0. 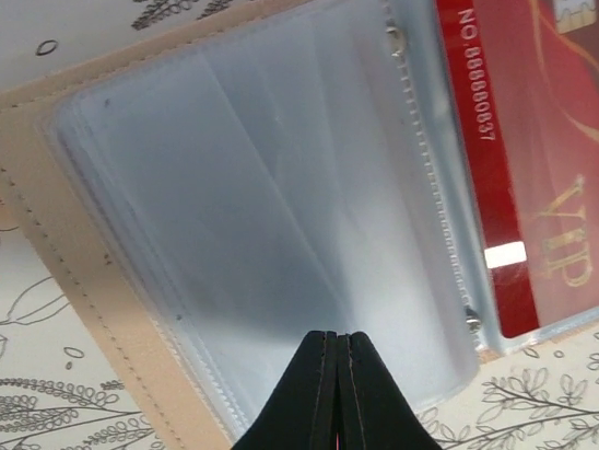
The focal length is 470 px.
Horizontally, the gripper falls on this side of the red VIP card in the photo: left
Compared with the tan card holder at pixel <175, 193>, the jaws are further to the right in the image.
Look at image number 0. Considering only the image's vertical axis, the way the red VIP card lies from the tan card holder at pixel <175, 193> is up.
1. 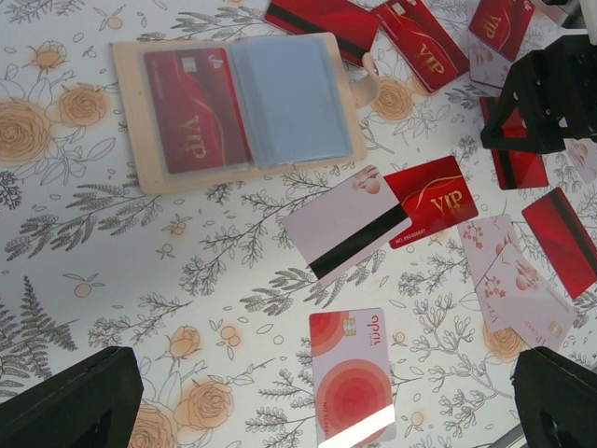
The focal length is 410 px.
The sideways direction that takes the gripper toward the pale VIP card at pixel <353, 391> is right.
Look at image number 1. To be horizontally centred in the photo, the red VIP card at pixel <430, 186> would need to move left.
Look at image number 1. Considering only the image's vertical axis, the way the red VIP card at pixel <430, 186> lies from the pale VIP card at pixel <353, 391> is up.
